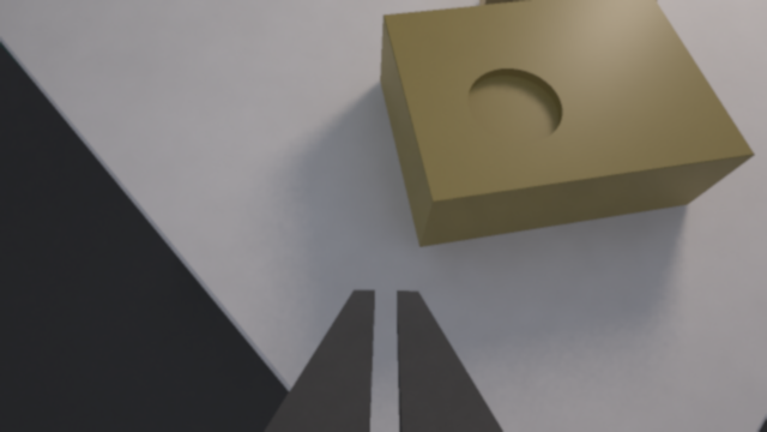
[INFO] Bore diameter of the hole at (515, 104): 4.7 centimetres
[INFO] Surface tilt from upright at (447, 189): 90 degrees
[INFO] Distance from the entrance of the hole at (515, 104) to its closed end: 0.5 centimetres
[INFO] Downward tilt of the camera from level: 63 degrees
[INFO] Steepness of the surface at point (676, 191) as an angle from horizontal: 90 degrees
